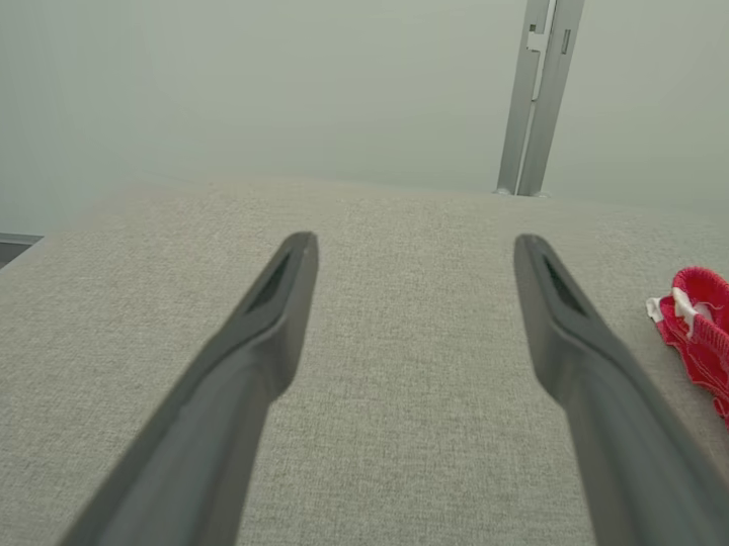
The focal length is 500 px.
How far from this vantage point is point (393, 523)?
220mm

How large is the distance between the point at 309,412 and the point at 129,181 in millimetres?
769

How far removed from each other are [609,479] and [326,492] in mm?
187

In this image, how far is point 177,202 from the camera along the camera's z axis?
0.462 meters

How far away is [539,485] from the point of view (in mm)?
231

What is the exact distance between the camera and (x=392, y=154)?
0.806m

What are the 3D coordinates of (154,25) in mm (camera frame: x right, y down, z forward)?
(-322, -378, 735)

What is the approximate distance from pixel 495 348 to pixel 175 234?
270 mm

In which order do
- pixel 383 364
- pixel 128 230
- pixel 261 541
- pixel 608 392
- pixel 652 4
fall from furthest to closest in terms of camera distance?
pixel 652 4 → pixel 128 230 → pixel 383 364 → pixel 261 541 → pixel 608 392

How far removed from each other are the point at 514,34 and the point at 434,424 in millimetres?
630

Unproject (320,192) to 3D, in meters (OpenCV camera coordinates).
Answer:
(-0.043, -0.079, 0.478)

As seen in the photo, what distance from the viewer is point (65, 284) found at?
358 mm

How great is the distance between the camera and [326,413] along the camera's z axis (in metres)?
0.263

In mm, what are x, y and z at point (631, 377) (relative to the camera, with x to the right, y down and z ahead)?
(38, 15, 70)

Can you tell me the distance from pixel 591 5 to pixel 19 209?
40.96 inches

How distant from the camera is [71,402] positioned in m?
0.270

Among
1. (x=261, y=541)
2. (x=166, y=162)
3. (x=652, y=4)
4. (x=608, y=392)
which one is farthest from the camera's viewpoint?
(x=166, y=162)

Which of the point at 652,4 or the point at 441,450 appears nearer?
the point at 441,450

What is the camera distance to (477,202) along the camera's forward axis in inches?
18.50

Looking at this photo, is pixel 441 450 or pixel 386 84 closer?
pixel 441 450

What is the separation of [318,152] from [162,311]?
1.788 feet

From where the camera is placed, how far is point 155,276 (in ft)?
1.177

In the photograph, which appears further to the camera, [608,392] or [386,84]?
[386,84]
